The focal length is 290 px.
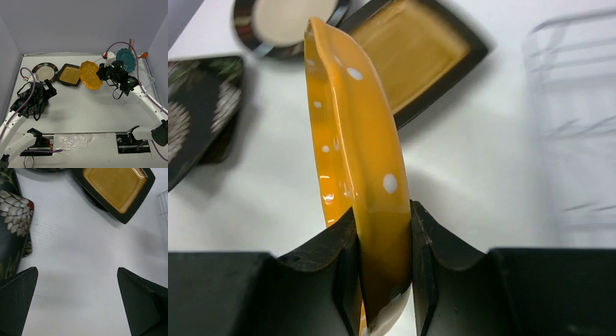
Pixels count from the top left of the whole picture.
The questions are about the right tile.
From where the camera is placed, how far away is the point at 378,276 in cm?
10.7

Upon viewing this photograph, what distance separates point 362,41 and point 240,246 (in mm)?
353

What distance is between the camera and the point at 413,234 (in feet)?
0.365

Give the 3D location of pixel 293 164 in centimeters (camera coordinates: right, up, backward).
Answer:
(-14.9, 0.4, -42.8)

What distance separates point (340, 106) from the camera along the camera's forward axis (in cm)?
10.8

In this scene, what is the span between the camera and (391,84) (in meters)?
0.397

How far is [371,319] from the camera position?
0.110m

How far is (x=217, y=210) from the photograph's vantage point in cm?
44.0

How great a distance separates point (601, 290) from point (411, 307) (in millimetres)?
354

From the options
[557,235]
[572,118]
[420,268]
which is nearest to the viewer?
[420,268]

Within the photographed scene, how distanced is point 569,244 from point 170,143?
0.587m

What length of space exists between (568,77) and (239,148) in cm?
48.9

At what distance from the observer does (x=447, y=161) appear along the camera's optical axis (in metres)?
0.378

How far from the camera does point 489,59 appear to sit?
397mm

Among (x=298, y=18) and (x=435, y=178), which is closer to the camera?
(x=435, y=178)

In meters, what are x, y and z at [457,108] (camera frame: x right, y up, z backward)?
(0.088, 0.080, -0.392)

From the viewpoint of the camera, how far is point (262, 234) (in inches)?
16.28

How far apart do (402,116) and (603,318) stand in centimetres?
34.5

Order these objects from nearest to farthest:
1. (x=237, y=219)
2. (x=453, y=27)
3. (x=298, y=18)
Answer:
(x=453, y=27) < (x=237, y=219) < (x=298, y=18)

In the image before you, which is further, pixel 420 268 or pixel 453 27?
pixel 453 27

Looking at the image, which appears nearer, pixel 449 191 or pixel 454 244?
pixel 454 244

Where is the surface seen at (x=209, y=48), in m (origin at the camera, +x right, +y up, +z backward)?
(-0.342, 0.225, -0.526)

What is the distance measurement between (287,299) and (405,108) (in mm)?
339
